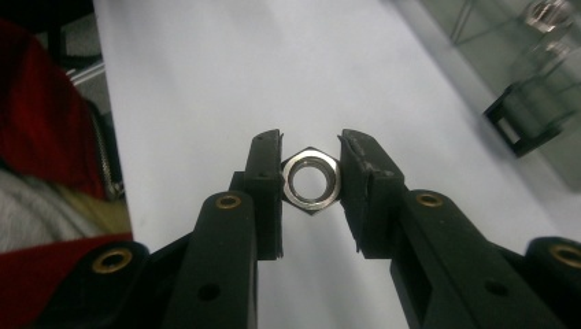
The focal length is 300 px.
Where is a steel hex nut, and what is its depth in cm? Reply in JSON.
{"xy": [308, 158], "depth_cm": 9.0}
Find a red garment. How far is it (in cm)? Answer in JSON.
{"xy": [47, 133], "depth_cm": 19.9}
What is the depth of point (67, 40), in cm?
108.0
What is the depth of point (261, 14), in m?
0.20
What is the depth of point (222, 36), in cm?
20.2
